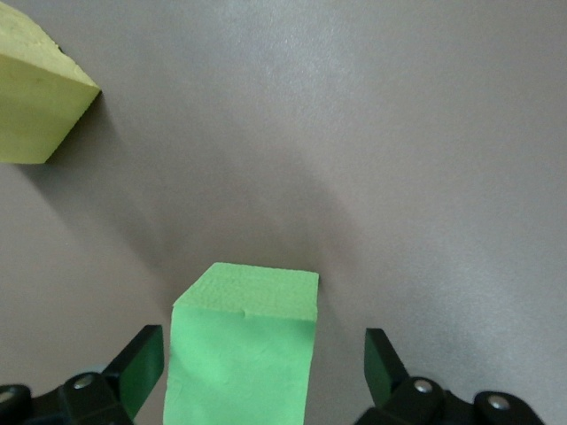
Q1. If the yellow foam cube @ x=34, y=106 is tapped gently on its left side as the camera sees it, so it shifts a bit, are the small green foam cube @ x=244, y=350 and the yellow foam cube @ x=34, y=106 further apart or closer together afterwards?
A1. Closer together.

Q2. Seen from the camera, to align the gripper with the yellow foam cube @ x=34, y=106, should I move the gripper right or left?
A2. Left.

